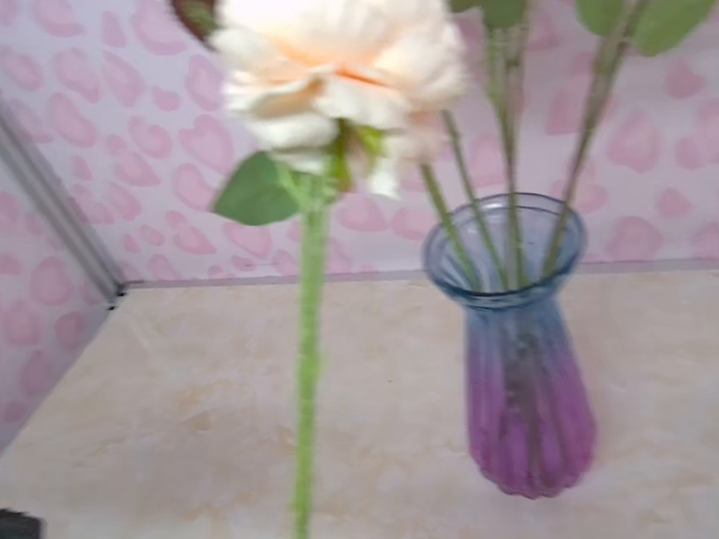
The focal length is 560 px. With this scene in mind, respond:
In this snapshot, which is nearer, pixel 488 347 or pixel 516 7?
pixel 516 7

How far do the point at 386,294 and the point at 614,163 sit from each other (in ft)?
0.96

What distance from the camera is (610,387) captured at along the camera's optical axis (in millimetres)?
500

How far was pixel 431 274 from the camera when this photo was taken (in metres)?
0.34

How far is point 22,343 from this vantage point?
817mm

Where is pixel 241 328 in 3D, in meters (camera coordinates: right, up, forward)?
(-0.152, -0.074, 0.732)

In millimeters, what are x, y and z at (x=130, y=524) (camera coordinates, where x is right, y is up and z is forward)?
(-228, -240, 553)

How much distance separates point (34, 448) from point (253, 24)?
2.278ft

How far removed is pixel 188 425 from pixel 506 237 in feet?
1.41

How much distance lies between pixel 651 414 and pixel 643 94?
0.28 m

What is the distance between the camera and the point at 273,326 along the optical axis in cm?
71.6

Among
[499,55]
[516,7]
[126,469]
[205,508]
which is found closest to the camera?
[516,7]

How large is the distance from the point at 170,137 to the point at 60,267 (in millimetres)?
305

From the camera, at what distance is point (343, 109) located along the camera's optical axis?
15.4 centimetres

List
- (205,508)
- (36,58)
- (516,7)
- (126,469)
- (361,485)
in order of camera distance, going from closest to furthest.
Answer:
(516,7), (361,485), (205,508), (126,469), (36,58)

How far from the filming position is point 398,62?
0.16 metres

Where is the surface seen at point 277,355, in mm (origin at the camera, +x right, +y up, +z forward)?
(-97, -99, 670)

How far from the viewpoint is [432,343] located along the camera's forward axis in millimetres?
608

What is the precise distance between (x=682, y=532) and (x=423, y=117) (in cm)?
38.4

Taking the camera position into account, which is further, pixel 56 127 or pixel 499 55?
pixel 56 127

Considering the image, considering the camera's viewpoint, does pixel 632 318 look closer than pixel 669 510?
No

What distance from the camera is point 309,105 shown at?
16.2 cm

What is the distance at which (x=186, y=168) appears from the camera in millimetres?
757
